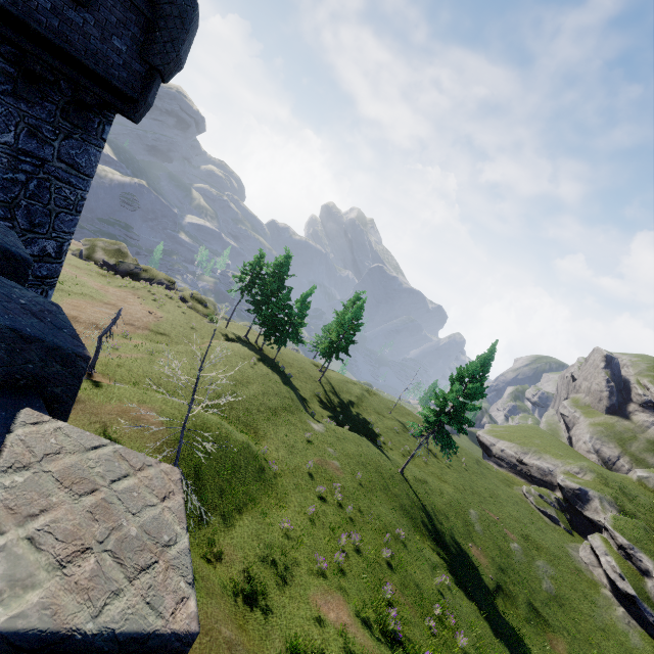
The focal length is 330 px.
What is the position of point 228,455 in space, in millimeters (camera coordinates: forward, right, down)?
(18750, -5654, 7354)

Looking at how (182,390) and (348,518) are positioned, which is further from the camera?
(182,390)

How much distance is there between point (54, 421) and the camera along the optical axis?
7.59 feet

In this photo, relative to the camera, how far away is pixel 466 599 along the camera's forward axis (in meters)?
22.9

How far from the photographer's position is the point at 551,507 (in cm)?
4275

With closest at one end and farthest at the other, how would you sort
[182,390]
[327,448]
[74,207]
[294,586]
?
[74,207] → [294,586] → [182,390] → [327,448]

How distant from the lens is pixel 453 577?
24188 millimetres

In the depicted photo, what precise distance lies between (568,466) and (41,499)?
62.2m

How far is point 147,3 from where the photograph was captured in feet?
24.7

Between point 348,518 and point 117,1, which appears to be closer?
point 117,1

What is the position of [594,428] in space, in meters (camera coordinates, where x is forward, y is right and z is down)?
(59.53, 48.65, 18.51)

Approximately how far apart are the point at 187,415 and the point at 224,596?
810 cm

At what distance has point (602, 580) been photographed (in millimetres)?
33375

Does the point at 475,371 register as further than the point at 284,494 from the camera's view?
Yes

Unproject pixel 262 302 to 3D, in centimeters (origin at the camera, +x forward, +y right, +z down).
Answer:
(4378, -869, -322)

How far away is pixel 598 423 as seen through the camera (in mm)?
60500

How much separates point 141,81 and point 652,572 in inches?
2066

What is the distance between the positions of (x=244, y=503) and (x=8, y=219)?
1566 centimetres

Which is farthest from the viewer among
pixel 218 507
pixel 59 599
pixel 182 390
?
pixel 182 390

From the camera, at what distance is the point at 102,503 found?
7.01 ft

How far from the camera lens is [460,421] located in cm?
2995

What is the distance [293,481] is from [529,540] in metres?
30.0

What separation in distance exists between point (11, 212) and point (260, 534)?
52.1ft
